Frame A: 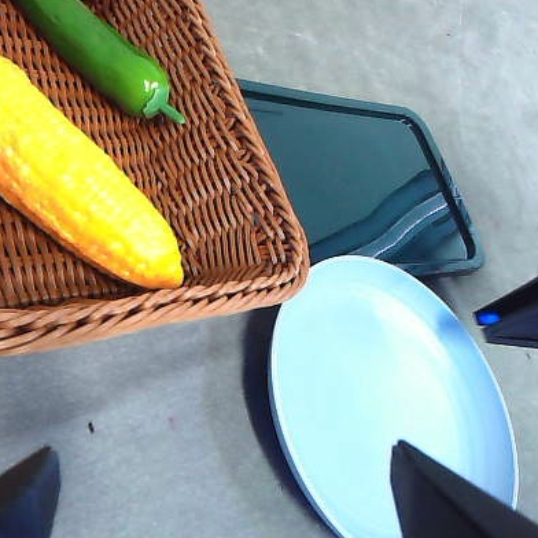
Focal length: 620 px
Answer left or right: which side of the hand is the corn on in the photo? left
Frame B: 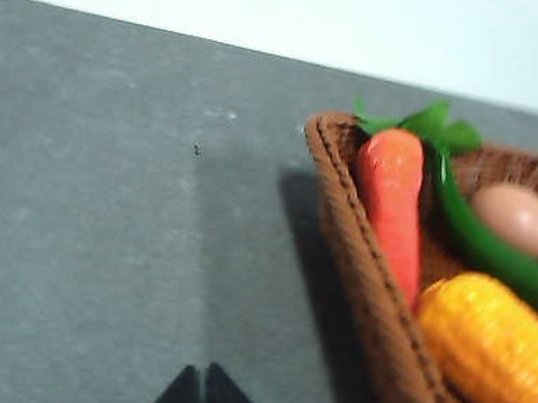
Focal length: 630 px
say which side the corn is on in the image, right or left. right
